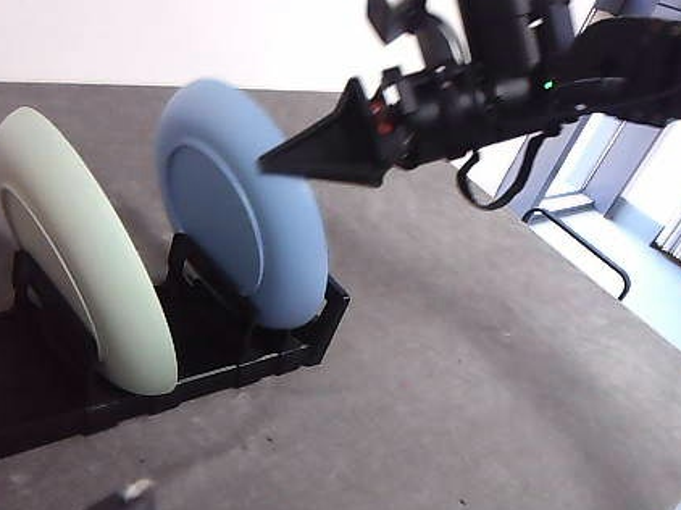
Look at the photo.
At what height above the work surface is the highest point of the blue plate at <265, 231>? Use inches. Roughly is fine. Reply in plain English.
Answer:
It reaches 8 inches.
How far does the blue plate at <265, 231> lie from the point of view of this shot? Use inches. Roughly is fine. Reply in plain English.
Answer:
About 19 inches.
